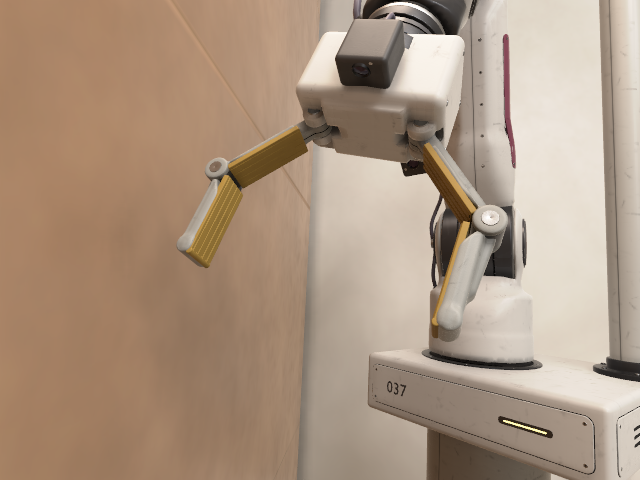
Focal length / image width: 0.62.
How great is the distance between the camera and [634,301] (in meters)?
0.51

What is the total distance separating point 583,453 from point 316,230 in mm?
865

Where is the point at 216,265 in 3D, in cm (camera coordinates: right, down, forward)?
(-11.2, 2.7, 43.5)

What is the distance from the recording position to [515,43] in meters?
1.18

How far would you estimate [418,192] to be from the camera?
1.16m

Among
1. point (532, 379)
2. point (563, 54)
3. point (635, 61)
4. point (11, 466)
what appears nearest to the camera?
point (11, 466)

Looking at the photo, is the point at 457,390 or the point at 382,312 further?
the point at 382,312

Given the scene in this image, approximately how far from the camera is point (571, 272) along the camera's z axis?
3.581 feet

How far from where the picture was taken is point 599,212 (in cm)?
110.1

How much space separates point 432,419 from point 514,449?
0.10 metres

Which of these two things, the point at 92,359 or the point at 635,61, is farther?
the point at 635,61

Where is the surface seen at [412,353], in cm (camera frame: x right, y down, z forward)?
(14.2, 17.4, 61.9)

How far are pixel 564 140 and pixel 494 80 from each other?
2.380 ft

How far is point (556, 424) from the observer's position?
40.3 cm

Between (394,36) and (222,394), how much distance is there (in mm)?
411

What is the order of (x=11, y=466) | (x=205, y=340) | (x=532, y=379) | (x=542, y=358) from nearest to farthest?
(x=11, y=466) < (x=205, y=340) < (x=532, y=379) < (x=542, y=358)

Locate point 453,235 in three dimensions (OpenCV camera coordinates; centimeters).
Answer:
(19.5, -0.7, 58.8)

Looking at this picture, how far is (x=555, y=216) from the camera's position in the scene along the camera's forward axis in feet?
3.65

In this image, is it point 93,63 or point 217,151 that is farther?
point 217,151

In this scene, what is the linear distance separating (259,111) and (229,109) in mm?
135

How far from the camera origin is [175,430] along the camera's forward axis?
350 millimetres

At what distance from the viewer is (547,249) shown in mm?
1104

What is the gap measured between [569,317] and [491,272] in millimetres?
674
